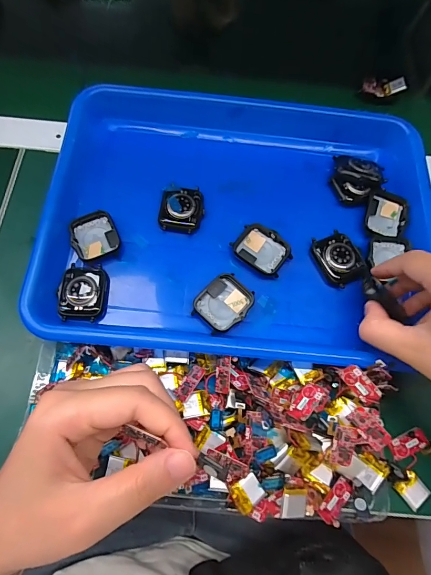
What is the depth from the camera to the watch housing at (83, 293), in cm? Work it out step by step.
Edges: (84, 266), (84, 320)
Physical span across the view ~ 4.3 cm
Apparent span = 320 - 266 = 54 px
Focal length ~ 360 px
Depth = focal length * physical span / apparent span = 360 * 4.3 / 54 = 28.7 cm
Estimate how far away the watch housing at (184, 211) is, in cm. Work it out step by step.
Edges: (159, 210), (204, 210)
Physical span across the view ~ 3.9 cm
Apparent span = 204 - 159 = 45 px
Depth = focal length * physical span / apparent span = 360 * 3.9 / 45 = 31.2 cm
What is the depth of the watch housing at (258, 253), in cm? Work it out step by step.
Edges: (241, 233), (283, 265)
Physical span across the view ~ 4.4 cm
Apparent span = sqrt((283 - 241)**2 + (265 - 233)**2) = 53 px
Depth = focal length * physical span / apparent span = 360 * 4.4 / 53 = 29.9 cm
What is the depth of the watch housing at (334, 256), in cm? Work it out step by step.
Edges: (327, 236), (350, 283)
Physical span across the view ~ 4.4 cm
Apparent span = sqrt((350 - 327)**2 + (283 - 236)**2) = 52 px
Depth = focal length * physical span / apparent span = 360 * 4.4 / 52 = 30.5 cm
